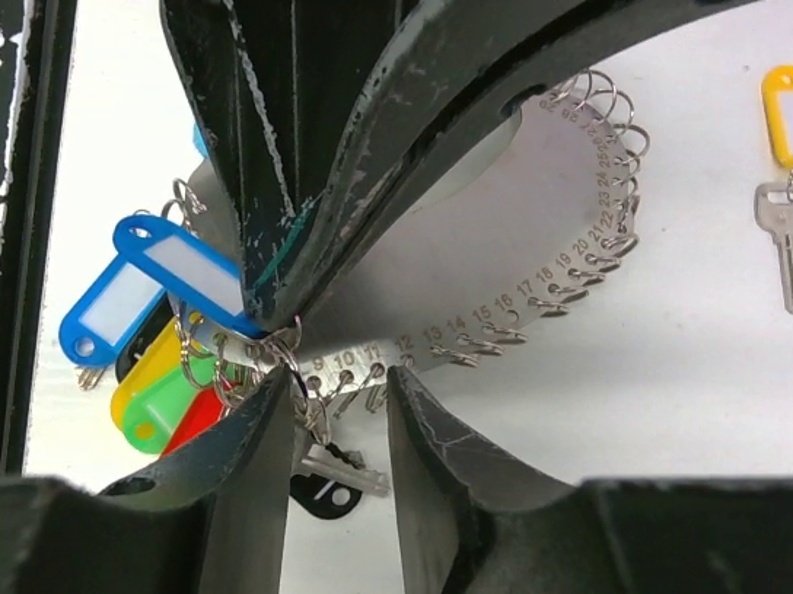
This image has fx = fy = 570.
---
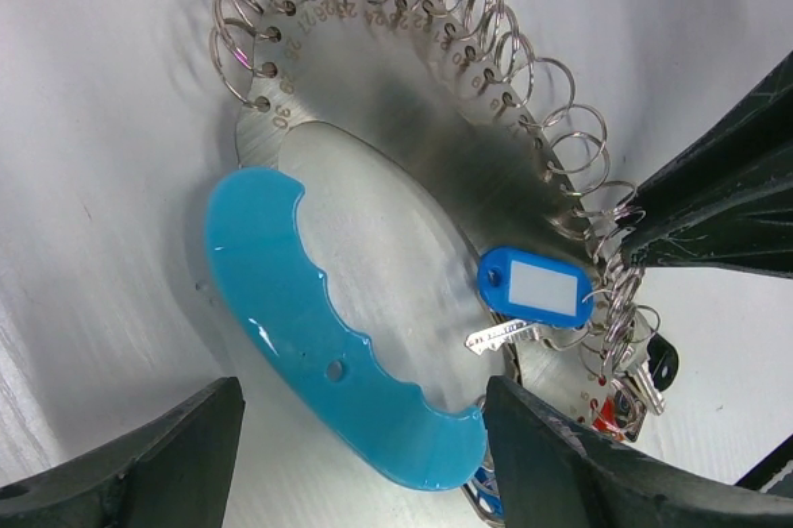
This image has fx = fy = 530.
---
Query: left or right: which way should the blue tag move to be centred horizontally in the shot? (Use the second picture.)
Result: Left.
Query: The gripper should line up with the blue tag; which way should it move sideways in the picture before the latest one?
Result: Left.
